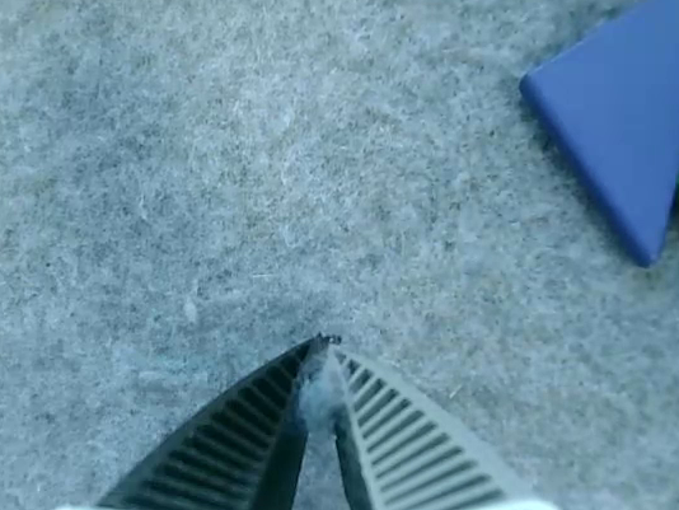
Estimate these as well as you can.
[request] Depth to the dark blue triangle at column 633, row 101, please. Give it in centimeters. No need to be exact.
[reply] about 11 centimeters
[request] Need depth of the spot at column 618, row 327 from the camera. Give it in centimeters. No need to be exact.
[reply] about 12 centimeters
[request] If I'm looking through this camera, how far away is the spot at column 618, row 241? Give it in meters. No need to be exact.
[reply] about 0.12 meters
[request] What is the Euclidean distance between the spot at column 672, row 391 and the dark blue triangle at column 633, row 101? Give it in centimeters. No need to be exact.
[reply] about 6 centimeters
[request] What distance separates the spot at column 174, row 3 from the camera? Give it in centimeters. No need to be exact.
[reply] about 15 centimeters
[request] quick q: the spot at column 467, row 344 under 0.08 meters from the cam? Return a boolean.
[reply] false
